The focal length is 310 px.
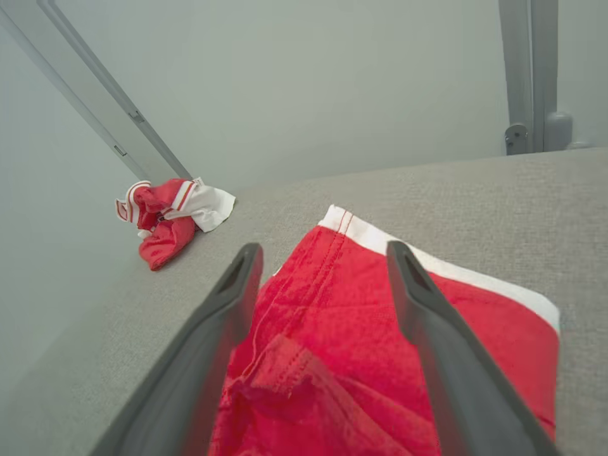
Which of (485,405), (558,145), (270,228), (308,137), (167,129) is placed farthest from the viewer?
(167,129)

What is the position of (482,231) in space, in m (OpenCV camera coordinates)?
(0.134, 0.003, 0.230)

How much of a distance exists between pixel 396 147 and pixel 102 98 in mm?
782

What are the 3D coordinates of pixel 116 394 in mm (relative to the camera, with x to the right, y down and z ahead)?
(-175, 155, 289)

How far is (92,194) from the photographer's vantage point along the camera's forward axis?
82.4 centimetres

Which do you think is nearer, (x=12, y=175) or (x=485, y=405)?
(x=485, y=405)

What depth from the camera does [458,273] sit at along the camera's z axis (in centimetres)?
21.1

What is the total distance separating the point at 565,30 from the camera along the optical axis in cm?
37.7

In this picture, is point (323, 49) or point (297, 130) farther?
point (297, 130)

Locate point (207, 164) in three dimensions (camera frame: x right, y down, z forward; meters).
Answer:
(-0.280, -0.183, 0.912)

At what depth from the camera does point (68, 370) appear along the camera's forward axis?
35.9 centimetres

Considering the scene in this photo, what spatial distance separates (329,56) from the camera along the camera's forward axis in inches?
21.57

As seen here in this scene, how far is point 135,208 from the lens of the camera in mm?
426

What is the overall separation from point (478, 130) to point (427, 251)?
0.383 meters

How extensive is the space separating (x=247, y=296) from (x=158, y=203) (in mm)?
354

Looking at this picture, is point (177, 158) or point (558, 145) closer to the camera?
point (558, 145)

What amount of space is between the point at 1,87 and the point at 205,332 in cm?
96.2

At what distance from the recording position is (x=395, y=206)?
0.964 ft

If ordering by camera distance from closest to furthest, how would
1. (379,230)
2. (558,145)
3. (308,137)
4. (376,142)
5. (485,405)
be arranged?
1. (485,405)
2. (379,230)
3. (558,145)
4. (376,142)
5. (308,137)

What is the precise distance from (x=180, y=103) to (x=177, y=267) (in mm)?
560

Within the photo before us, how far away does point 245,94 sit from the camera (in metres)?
0.685

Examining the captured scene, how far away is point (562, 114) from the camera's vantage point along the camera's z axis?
44.0 cm

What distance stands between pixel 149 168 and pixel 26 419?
2.373 ft
